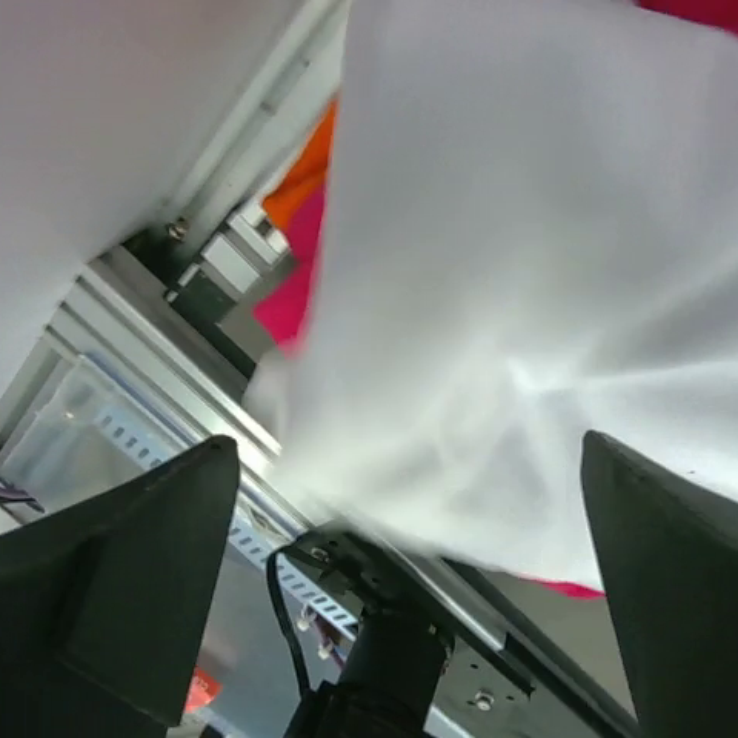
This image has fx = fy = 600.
[request] In the direction the fingers point, how far is the white t-shirt at pixel (x=580, y=308) ahead of the jaws?
[reply] Something like 0.044 m.
[request] How far must the arm move sideways so the gripper is aligned with the white t-shirt at pixel (x=580, y=308)?
[reply] Probably 0.050 m to the right.
